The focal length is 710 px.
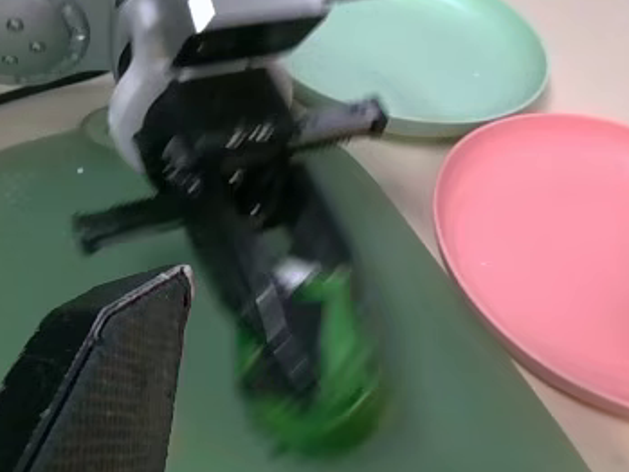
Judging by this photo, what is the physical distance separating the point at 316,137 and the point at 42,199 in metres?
0.135

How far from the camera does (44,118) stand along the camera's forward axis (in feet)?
1.156

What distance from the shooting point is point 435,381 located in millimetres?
277

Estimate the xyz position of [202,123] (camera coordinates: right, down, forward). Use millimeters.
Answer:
(-34, -34, 221)

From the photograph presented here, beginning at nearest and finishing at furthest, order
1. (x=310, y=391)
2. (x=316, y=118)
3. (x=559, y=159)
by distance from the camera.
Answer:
(x=310, y=391)
(x=316, y=118)
(x=559, y=159)

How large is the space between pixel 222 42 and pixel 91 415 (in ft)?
0.504

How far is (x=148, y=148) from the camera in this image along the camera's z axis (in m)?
0.234

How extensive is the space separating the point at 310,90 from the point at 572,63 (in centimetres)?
21.0

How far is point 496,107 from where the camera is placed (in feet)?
1.367

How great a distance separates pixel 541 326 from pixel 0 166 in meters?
0.246

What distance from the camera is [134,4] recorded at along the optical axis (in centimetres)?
23.6

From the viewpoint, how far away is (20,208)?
30.6 centimetres

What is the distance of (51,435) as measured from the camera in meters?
0.063

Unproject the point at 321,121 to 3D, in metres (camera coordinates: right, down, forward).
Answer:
(0.003, -0.040, 0.247)

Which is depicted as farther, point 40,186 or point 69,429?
point 40,186

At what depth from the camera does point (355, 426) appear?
0.220 metres

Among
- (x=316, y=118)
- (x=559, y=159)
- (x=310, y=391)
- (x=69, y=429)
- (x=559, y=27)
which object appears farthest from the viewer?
(x=559, y=27)

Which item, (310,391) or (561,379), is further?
(561,379)

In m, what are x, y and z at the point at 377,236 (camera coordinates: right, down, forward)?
(0.029, 0.000, 0.327)

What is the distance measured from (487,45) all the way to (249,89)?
11.20 inches

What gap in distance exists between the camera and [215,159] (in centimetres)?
22.2
